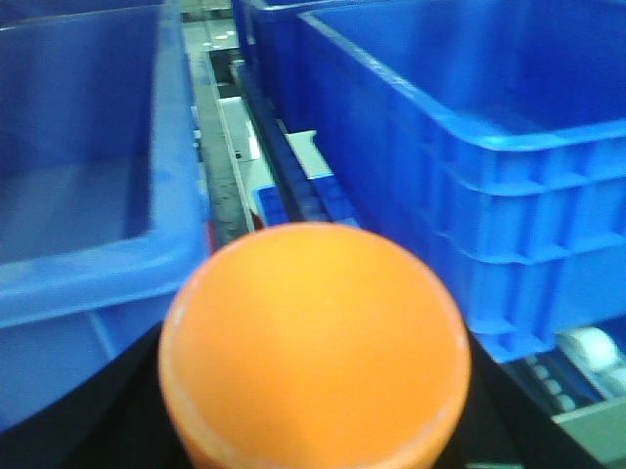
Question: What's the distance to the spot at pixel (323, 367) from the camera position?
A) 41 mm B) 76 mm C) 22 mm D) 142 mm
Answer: B

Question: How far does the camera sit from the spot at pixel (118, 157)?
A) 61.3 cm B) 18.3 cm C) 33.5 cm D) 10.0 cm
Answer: A

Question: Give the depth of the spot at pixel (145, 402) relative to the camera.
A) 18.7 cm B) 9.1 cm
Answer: B

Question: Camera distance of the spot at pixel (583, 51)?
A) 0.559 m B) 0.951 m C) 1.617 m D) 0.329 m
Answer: A

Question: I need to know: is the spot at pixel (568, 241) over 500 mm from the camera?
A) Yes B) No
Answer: B

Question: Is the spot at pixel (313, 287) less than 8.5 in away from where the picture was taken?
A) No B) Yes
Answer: B

